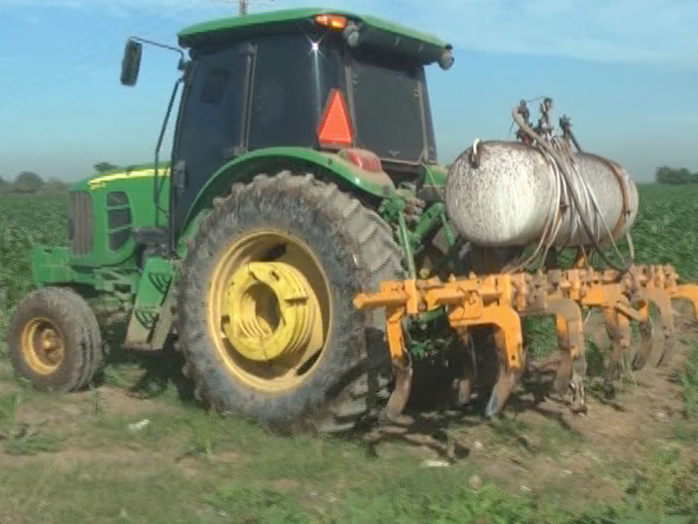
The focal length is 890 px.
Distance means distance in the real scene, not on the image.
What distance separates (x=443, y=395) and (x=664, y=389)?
1.45 m

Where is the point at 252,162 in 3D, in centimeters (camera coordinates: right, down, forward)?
(-55, -57, 510)

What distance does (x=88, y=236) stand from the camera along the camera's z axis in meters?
6.81

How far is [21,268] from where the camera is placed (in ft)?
33.3

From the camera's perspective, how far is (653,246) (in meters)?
9.96

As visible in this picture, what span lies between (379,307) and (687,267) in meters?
6.03

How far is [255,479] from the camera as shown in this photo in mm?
4238

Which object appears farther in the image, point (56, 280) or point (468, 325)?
point (56, 280)

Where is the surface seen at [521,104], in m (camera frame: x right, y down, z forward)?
(0.93, -0.85, 4.77)

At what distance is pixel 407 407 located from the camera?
18.5ft

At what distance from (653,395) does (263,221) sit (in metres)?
2.81

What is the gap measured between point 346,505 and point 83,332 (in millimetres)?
2951

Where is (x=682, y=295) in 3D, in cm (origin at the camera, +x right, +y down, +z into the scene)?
(183, 18, 485)

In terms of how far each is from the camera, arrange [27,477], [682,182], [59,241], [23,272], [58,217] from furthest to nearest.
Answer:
1. [682,182]
2. [58,217]
3. [59,241]
4. [23,272]
5. [27,477]

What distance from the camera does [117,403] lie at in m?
5.71

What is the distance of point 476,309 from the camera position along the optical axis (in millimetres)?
4172

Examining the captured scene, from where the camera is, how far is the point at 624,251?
9.05 m

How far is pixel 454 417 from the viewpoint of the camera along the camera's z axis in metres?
5.31

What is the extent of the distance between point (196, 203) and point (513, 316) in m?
2.28

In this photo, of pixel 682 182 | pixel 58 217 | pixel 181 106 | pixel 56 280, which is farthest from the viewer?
pixel 682 182

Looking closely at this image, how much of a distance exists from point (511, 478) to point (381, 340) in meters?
0.94

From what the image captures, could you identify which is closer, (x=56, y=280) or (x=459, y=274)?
(x=459, y=274)
